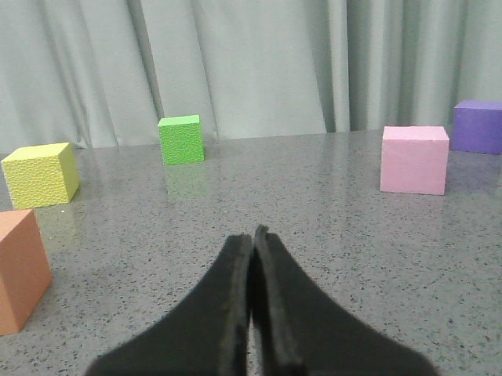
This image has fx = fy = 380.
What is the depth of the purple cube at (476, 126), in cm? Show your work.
Actual size ≈ 7.0 cm
Opposite edges: (476, 151), (478, 101)
Size in pixels = √((478 - 476)² + (151 - 101)²) = 50 px
Distance = focal length × actual size / size in pixels = 380 × 7.0 / 50 = 53.2 cm
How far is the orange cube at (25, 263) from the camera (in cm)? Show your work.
Actual size ≈ 7.6 cm
Opposite edges: (25, 210), (25, 322)
Size in pixels = 322 - 210 = 112 px
Distance = focal length × actual size / size in pixels = 380 × 7.6 / 112 = 25.8 cm
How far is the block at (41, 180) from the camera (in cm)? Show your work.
Actual size ≈ 7.5 cm
Opposite edges: (36, 146), (45, 205)
Size in pixels = √((45 - 36)² + (205 - 146)²) = 60 px
Distance = focal length × actual size / size in pixels = 380 × 7.5 / 60 = 47.5 cm
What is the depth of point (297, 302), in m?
0.077
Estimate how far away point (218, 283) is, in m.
0.086
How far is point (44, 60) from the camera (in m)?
0.663
